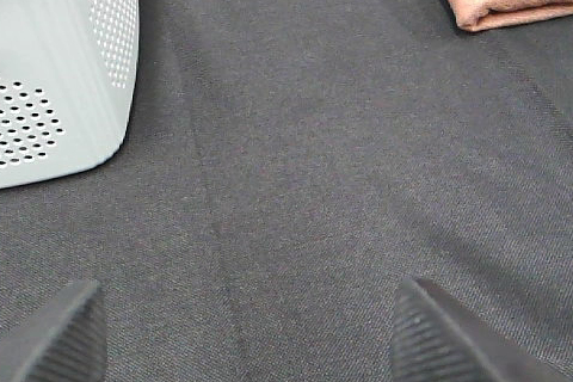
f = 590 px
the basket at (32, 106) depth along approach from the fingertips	10 inches
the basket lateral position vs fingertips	Left 5 inches
